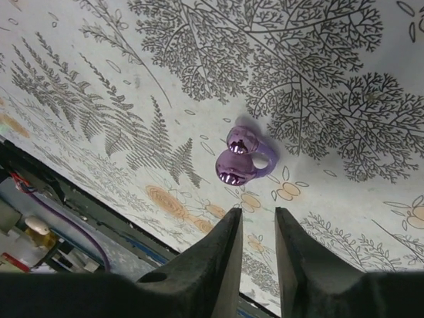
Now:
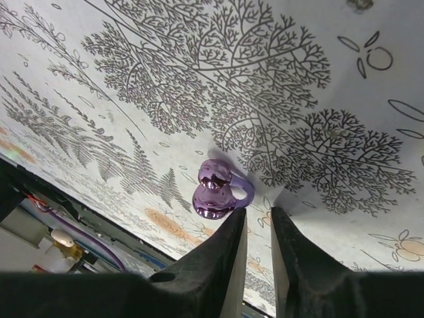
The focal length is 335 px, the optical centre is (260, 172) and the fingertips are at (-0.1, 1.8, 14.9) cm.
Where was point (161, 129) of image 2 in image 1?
[191, 95]
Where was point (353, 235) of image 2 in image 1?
[368, 203]
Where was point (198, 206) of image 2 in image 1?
[221, 171]
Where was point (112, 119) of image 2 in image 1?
[138, 85]
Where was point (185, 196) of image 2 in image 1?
[197, 169]
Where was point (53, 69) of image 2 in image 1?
[86, 29]
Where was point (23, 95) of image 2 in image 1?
[39, 59]
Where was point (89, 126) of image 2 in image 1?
[108, 94]
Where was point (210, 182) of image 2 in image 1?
[237, 147]
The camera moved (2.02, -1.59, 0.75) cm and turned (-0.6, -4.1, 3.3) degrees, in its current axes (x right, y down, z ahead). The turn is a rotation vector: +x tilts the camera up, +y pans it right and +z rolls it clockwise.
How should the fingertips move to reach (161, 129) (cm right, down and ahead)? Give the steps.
Same point in image 1: (191, 95)
Lens distortion: small
With the camera's turn undone = (191, 95) rotated by (0.6, 4.1, -3.3) degrees = (211, 96)
Disparity in x = 211 - 161 = 50 px
Pixels from centre = 211 - 260 = -49 px
Depth = (focal length × move right - pixels from centre × move ahead) / disparity = (335 × 2.02 - (-49) × 0.75) / 50 = (676.7 - (-36.75)) / 50 = 713.45 / 50 = 14.3 cm
Right of the camera = (x - centre x) × depth / focal length = (161 - 260) × 14.3 / 335 = -4.2 cm
Down from the camera = (y - centre y) × depth / focal length = (129 - 172) × 14.3 / 335 = -1.8 cm
From the fingertips = (right, down, depth) - fingertips = (-4.2, -1.8, 14.3) - (-0.1, 1.8, 14.9) = (-4.1, -3.6, -0.6) cm
Between the fingers? no
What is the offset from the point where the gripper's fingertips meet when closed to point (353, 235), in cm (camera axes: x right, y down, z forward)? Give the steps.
Same point in image 1: (368, 203)
Lens distortion: small
With the camera's turn undone = (368, 203) rotated by (0.6, 4.1, -3.3) degrees = (397, 193)
Disparity in x = 397 - 353 = 44 px
Pixels from centre = 397 - 260 = 137 px
Depth = (focal length × move right - pixels from centre × move ahead) / disparity = (335 × 2.02 - 137 × 0.75) / 44 = (676.7 - 102.75) / 44 = 573.95 / 44 = 13.0 cm
Right of the camera = (x - centre x) × depth / focal length = (353 - 260) × 13.0 / 335 = 3.6 cm
Down from the camera = (y - centre y) × depth / focal length = (235 - 172) × 13.0 / 335 = 2.4 cm
From the fingertips = (right, down, depth) - fingertips = (3.6, 2.4, 13.0) - (-0.1, 1.8, 14.9) = (3.7, 0.6, -1.9) cm
Between the fingers? maybe
